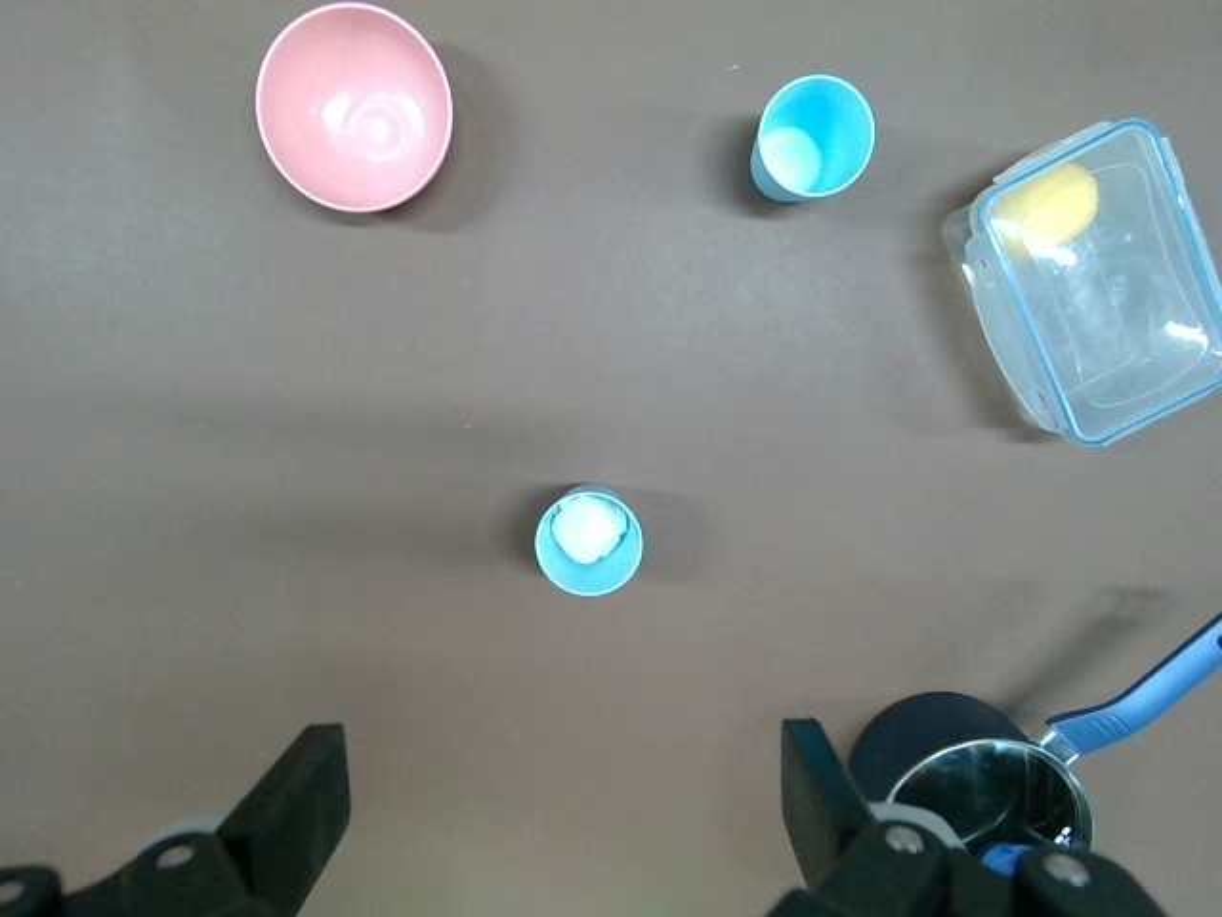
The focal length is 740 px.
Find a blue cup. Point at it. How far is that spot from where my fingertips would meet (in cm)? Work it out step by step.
Where the fingertips would meet: at (567, 730), depth ~ 16.4 cm
Blue cup: at (812, 151), depth ~ 55.2 cm
Ahead = object depth - fingertip depth = 55.2 - 16.4 = 38.8 cm
Right of the fingertips ~ 15.8 cm
Down from the fingertips ~ -29.2 cm
Straight-line distance = sqrt(ahead**2 + right**2 + down**2) = sqrt(38.8**2 + 15.8**2 + (-29.2)**2) = 51.1 cm
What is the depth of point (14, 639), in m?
0.62
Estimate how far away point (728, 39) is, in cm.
54.4
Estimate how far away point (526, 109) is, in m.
0.55
